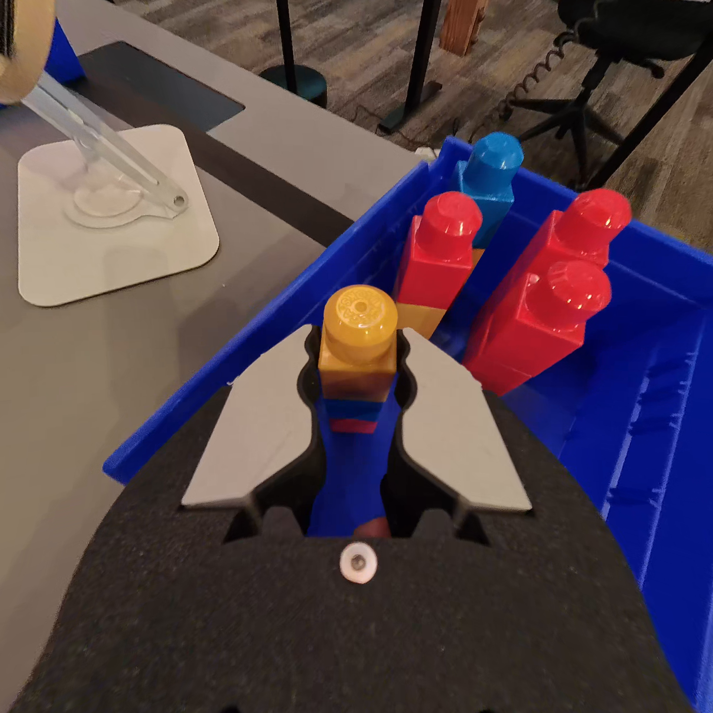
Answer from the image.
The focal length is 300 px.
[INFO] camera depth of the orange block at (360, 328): 10.1 cm
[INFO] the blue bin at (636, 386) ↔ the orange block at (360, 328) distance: 21.5 cm
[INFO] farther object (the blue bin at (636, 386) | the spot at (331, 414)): the blue bin at (636, 386)
